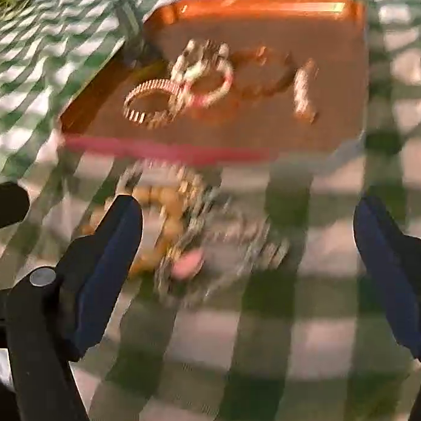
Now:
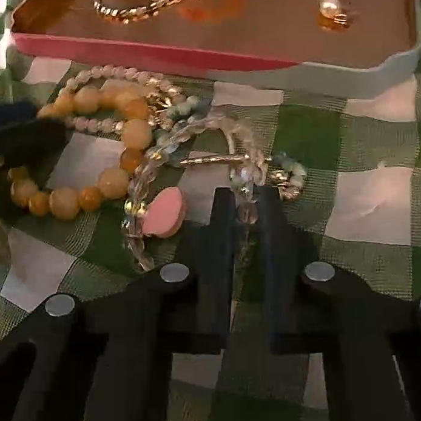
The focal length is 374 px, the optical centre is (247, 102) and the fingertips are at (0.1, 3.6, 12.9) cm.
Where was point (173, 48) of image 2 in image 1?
[190, 146]
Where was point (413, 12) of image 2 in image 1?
[361, 107]
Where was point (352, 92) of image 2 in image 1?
[317, 171]
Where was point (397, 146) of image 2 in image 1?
[347, 208]
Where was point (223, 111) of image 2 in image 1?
[229, 190]
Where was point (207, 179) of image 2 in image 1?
[220, 239]
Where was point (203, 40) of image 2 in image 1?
[210, 138]
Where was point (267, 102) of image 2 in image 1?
[258, 182]
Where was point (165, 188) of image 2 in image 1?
[193, 247]
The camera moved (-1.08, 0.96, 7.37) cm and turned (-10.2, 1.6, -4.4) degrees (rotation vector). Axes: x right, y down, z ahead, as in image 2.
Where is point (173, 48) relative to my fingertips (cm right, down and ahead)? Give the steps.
Same point in image 1: (190, 146)
Lens distortion: too large to triangulate
Estimated depth ≈ 16.3 cm
Right of the camera = (x - centre x) * depth / focal length = (173 - 247) * 16.3 / 374 = -3.2 cm
Down from the camera = (y - centre y) * depth / focal length = (48 - 102) * 16.3 / 374 = -2.4 cm
From the fingertips = (right, down, depth) - fingertips = (-3.2, -2.4, 16.3) - (0.1, 3.6, 12.9) = (-3.3, -6.0, 3.4) cm
Would the fingertips close on that exact spot? no
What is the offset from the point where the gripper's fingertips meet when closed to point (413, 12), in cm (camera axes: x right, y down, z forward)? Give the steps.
Same point in image 1: (361, 107)
Lens distortion: too large to triangulate
Estimated depth ≈ 18.0 cm
Right of the camera ≈ 8.8 cm
Down from the camera ≈ -4.8 cm
From the fingertips = (right, down, depth) - fingertips = (8.8, -4.8, 18.0) - (0.1, 3.6, 12.9) = (8.7, -8.4, 5.1) cm
Would the fingertips close on that exact spot? no
